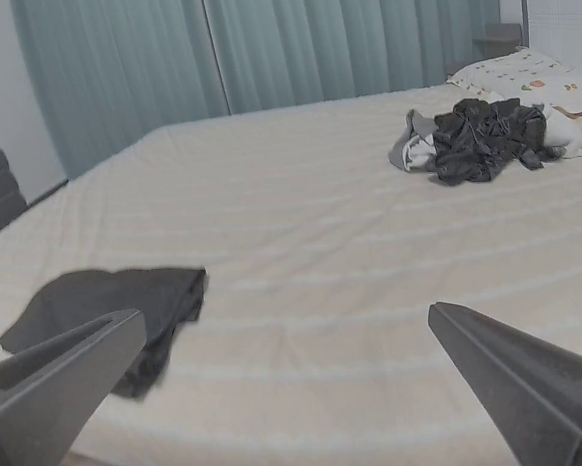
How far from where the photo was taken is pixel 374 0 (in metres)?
1.352

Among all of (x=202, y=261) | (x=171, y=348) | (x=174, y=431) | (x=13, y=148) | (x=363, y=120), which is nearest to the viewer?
(x=174, y=431)

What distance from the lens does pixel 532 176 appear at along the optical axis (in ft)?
1.807

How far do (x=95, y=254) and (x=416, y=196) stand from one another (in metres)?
0.673

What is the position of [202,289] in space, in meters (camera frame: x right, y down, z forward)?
(-0.135, 0.089, 0.481)

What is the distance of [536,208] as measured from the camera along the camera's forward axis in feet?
1.563

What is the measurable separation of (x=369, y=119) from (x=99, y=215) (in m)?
0.933

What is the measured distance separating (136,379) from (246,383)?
0.452 ft

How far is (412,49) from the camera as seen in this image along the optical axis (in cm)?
148.6

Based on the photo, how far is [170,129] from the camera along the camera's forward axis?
157.9 centimetres

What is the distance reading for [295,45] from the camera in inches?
61.00

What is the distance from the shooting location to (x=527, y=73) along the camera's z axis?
2.788ft

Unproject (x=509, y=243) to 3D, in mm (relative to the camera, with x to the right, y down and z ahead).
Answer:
(333, 30, 434)

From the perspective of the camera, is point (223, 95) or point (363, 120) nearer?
point (363, 120)

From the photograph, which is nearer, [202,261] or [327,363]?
[327,363]

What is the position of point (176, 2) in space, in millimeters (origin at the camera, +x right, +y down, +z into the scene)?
(-686, -1326, 1443)

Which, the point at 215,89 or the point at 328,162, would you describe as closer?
the point at 328,162

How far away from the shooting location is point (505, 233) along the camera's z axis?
453mm

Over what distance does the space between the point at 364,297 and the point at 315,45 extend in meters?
1.581

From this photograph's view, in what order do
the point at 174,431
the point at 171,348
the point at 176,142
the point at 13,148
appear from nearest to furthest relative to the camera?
the point at 174,431, the point at 171,348, the point at 176,142, the point at 13,148

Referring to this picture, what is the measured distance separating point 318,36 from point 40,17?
6.794ft

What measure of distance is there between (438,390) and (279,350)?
181 millimetres

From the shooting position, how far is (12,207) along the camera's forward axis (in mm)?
1829
